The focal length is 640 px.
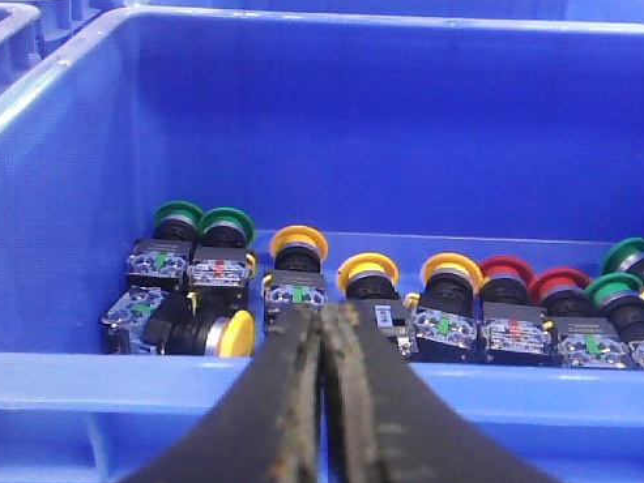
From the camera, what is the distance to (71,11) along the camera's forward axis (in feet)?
1.478

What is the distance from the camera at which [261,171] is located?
44.2cm

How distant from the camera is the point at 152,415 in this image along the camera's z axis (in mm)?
146

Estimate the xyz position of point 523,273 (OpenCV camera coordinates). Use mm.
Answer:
(124, 19, 401)

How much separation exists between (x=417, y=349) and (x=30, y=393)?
234 mm

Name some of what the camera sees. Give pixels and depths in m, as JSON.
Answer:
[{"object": "crate", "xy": [58, 376], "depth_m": 0.137}]

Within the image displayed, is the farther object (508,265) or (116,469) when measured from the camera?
(508,265)

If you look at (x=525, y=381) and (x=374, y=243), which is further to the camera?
(x=374, y=243)

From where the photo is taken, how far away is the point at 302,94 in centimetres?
41.2

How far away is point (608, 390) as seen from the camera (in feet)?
0.477

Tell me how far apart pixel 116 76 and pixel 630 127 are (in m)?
0.332

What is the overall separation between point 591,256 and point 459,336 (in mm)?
173

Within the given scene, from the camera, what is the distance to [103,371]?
0.138 m

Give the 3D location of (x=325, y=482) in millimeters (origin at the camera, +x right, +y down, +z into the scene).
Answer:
(1, 57, 158)

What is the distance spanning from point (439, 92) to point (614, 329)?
0.176 metres

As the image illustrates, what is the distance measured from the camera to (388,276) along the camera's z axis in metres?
0.382

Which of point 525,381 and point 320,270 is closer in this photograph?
point 525,381

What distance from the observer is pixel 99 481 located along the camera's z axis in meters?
0.157
